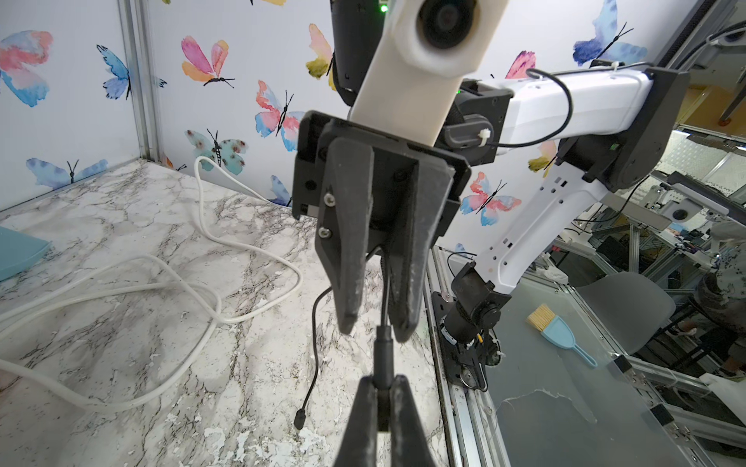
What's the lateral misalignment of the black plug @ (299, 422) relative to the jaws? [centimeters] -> left: 9.6 centimeters
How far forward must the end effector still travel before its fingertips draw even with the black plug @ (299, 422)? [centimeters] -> about 13.1 centimeters
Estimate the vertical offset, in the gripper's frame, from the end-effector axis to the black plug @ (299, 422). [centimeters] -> down: 25.0 centimeters
